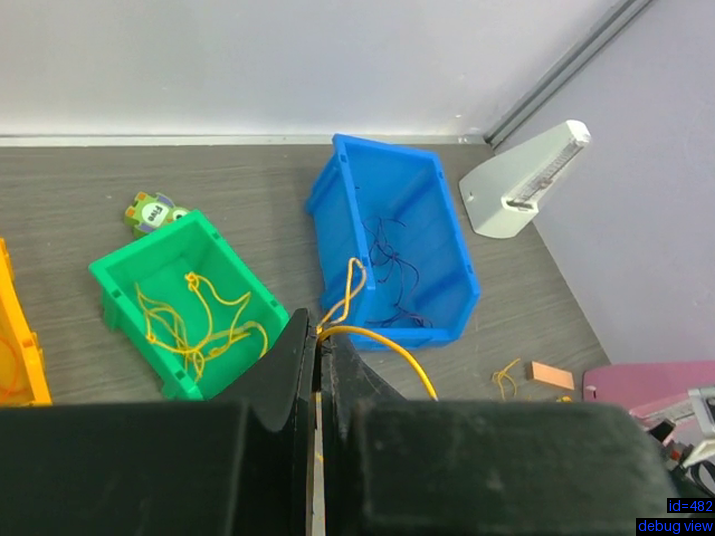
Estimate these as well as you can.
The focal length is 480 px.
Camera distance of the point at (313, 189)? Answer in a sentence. The camera is separated from the point at (313, 189) by 619 mm.
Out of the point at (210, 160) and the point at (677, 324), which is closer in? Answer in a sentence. Comparing the point at (210, 160) with the point at (677, 324), the nearer to the camera is the point at (210, 160).
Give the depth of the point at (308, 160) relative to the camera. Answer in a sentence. The distance from the camera to the point at (308, 160) comes out to 688 mm.
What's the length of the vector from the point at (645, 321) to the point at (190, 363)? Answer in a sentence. Between the point at (645, 321) and the point at (190, 363), the distance is 706 mm.
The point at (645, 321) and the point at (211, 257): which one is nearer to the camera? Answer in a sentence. Comparing the point at (645, 321) and the point at (211, 257), the smaller distance from the camera belongs to the point at (211, 257).
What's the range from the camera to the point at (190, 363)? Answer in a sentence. The distance from the camera to the point at (190, 363) comes out to 473 mm.
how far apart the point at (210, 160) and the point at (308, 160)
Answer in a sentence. As the crow flies, the point at (210, 160) to the point at (308, 160) is 144 mm.
